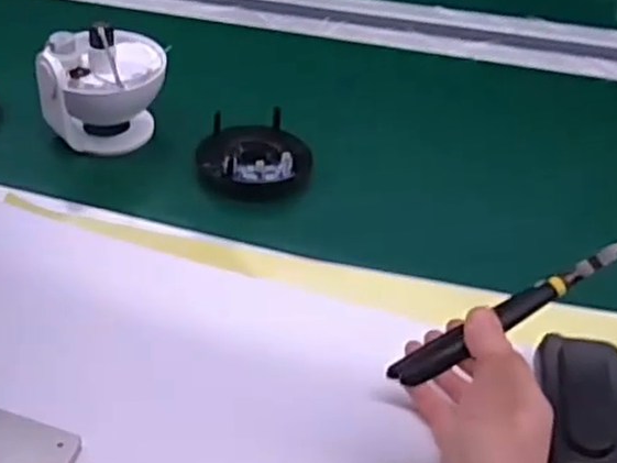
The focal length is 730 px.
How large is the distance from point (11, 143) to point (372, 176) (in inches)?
18.43

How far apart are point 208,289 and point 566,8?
102.1cm

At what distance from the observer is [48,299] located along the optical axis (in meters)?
0.523

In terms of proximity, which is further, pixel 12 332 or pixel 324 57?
pixel 324 57

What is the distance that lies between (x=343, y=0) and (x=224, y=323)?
59.1cm

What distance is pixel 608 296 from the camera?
1.027 m

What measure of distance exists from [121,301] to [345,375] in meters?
0.171

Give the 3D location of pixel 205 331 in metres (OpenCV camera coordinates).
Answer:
(-0.076, 0.073, 0.529)

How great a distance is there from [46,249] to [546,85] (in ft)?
1.969

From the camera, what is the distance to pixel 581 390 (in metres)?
0.479

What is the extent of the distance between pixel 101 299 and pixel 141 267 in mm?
41

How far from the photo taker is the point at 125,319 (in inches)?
20.71

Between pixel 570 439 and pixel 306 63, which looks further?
pixel 306 63

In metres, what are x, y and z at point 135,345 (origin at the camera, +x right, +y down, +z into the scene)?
(-0.124, 0.083, 0.514)

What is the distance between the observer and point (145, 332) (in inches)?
20.58

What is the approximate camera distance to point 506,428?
1.275 feet

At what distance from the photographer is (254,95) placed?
3.092 ft

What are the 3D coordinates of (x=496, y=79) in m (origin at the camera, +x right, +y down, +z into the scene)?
(0.208, -0.173, 0.891)

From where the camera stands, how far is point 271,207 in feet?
2.238

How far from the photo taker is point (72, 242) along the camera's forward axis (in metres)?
0.557

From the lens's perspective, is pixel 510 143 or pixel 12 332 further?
pixel 510 143
